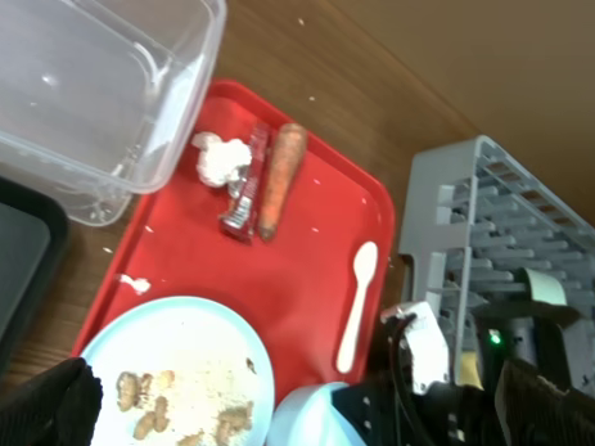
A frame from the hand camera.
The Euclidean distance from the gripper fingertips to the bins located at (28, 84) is 359 millimetres.
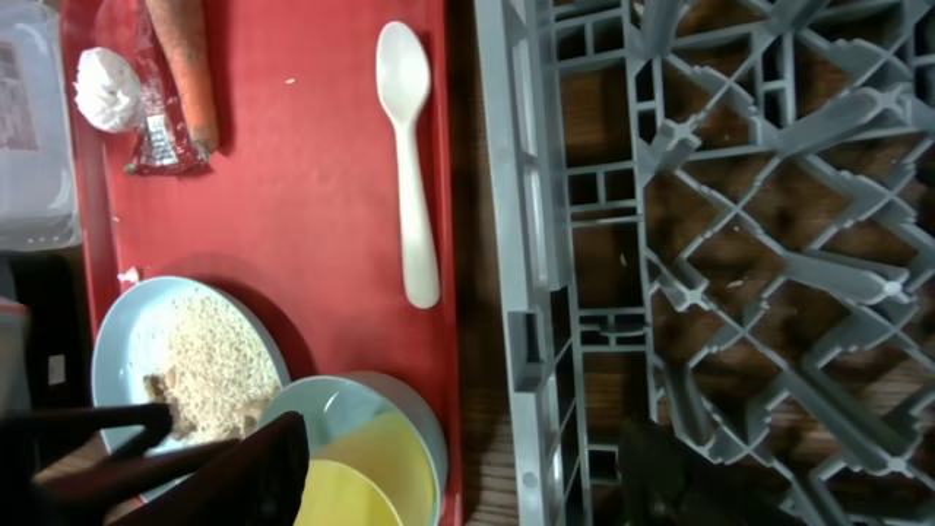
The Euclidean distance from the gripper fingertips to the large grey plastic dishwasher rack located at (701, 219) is 185 millimetres.
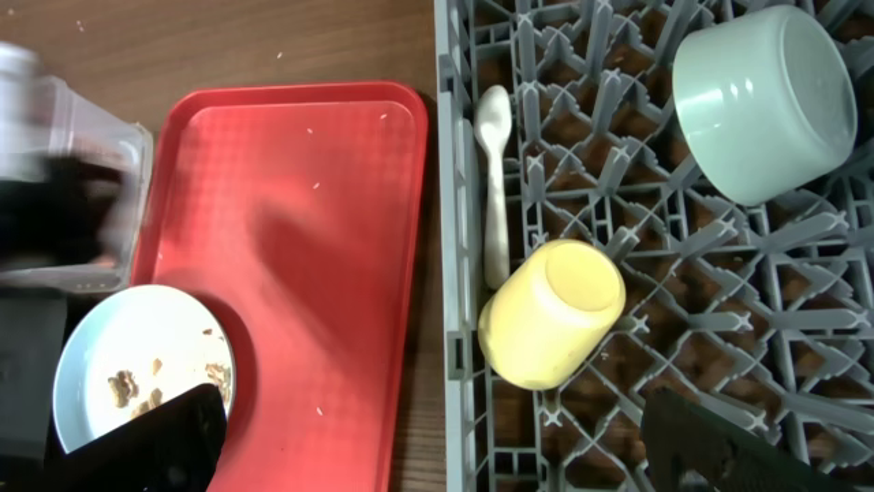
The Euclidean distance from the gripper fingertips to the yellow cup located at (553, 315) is 156 millimetres.
